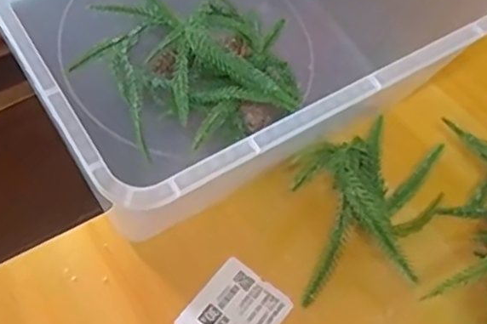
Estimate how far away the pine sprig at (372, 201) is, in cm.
40.9
